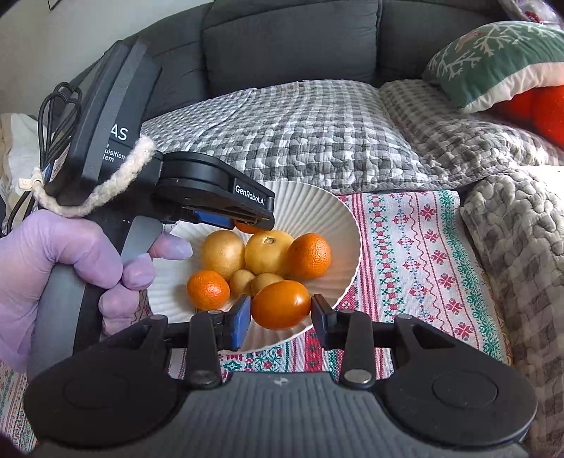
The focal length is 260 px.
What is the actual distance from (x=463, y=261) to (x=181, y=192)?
24.9 cm

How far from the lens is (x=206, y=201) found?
124mm

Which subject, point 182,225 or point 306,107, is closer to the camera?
point 182,225

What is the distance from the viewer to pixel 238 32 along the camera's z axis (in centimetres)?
63.4

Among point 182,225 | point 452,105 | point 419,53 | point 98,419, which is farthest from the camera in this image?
point 419,53

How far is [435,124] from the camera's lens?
1.097 ft

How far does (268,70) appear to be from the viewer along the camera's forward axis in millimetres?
668

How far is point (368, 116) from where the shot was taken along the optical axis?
1.321ft

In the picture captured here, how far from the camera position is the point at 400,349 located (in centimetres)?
7.2

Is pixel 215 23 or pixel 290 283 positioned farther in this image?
pixel 215 23

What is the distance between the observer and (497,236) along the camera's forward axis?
0.20 metres

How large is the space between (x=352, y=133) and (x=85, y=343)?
0.38 metres

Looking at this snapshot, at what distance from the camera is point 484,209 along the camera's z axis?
0.21 meters

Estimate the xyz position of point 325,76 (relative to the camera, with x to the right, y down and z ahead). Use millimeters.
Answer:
(131, -464, 639)

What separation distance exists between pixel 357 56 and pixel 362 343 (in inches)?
30.48

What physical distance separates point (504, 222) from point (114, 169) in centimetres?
30.6

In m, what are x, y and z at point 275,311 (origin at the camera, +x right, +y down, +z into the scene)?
(-0.003, 0.037, 0.132)

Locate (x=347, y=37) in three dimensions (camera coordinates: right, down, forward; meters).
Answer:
(0.188, -0.565, 0.557)

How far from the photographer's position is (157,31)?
706mm

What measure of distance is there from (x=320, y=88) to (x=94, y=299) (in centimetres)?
66.8

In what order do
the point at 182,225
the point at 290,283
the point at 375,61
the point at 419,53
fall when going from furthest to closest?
the point at 375,61 > the point at 419,53 > the point at 182,225 > the point at 290,283

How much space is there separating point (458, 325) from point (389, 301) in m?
0.07

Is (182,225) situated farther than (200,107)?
No
